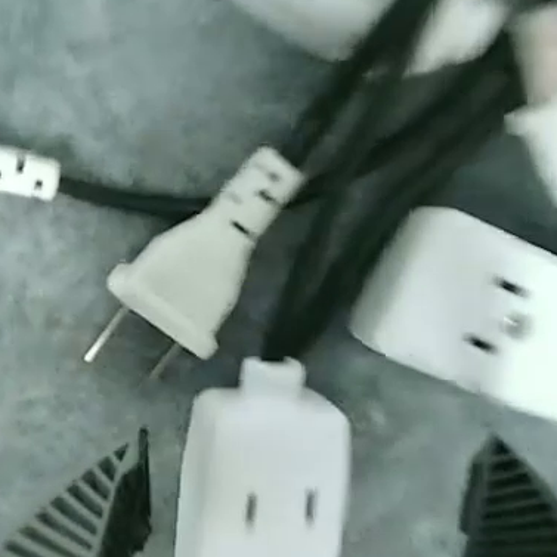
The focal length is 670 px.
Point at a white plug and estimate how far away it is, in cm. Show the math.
Position in the image: (268, 451)
Opposite edges: (178, 498), (344, 515)
Size in pixels = sqrt((344 - 178)^2 + (515 - 498)^2) = 167 px
Physical size ≈ 3.2 cm
Distance = focal length * physical size / size in pixels = 670 * 3.2 / 167 = 12.8 cm
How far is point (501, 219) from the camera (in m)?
0.140
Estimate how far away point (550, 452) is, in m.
0.154
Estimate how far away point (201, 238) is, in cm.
12.3
